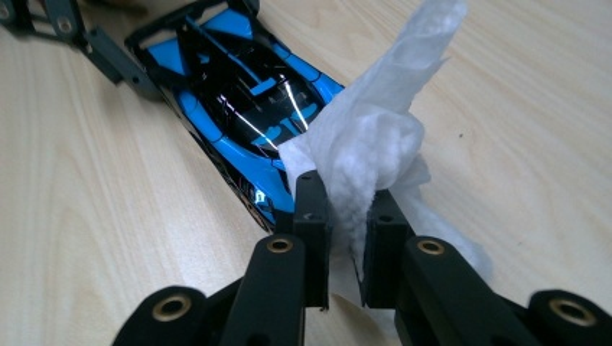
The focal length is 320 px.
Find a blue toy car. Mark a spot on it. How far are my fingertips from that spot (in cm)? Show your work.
Where the fingertips would meet: at (330, 191), depth ~ 11.2 cm
Blue toy car: at (247, 95), depth ~ 14.3 cm
Forward = object depth - fingertip depth = 14.3 - 11.2 = 3.1 cm
Right of the fingertips ~ -3.5 cm
Down from the fingertips ~ -4.2 cm
Straight-line distance = sqrt(forward**2 + right**2 + down**2) = sqrt(3.1**2 + (-3.5)**2 + (-4.2)**2) = 6.3 cm
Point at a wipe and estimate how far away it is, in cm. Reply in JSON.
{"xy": [358, 144], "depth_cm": 8.1}
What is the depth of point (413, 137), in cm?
8.6
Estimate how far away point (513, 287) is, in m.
0.114
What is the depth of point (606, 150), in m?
0.141
